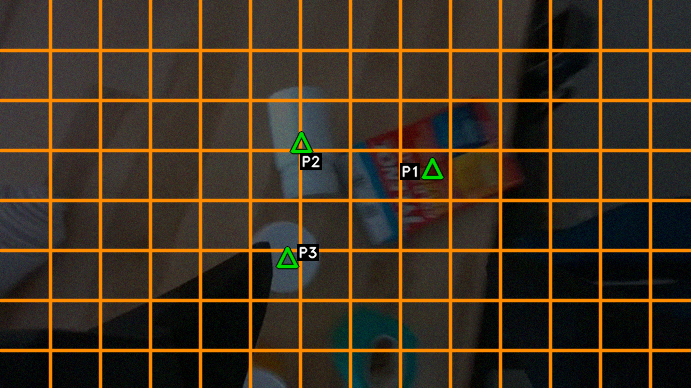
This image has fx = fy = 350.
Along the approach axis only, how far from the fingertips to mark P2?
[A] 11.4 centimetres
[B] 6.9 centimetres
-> [A] 11.4 centimetres
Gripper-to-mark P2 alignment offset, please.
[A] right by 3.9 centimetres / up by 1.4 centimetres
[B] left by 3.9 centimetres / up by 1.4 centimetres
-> [B] left by 3.9 centimetres / up by 1.4 centimetres
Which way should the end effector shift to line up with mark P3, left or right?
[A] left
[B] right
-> [A] left
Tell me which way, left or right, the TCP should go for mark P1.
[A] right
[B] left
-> [A] right
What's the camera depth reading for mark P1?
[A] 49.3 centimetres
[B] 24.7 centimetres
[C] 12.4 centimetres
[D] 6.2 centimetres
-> [B] 24.7 centimetres
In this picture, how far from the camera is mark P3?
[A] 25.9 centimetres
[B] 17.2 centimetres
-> [B] 17.2 centimetres
